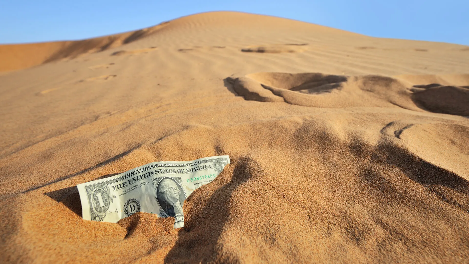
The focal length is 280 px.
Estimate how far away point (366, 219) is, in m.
0.232
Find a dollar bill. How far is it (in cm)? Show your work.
Location: (148, 190)
Endpoints: (82, 206), (228, 163)
Span in pixels = √((228 - 82)² + (206 - 163)²) = 152 px
Actual span ≈ 13.8 cm
Distance from the camera = focal length · actual span / span in pixels = 280 · 13.8 / 152 = 25.4 cm
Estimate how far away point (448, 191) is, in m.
0.249
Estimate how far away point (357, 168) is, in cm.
29.0
